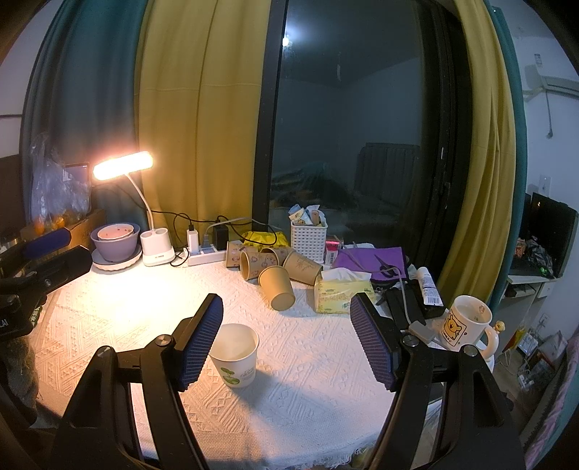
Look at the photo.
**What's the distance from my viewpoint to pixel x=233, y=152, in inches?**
Roughly 22.0 in.

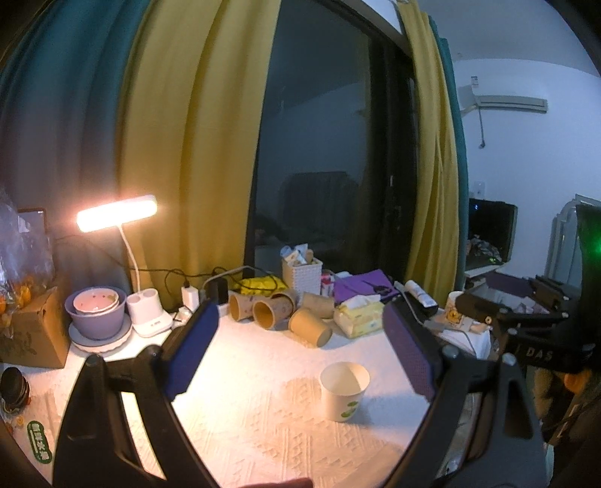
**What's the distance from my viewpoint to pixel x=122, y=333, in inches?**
Roughly 14.5 in.

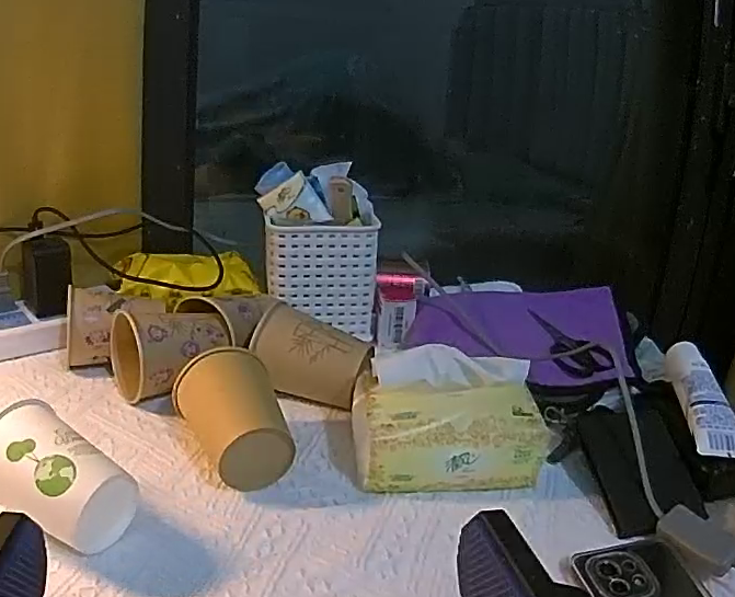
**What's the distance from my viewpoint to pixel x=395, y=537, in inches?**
Roughly 15.3 in.

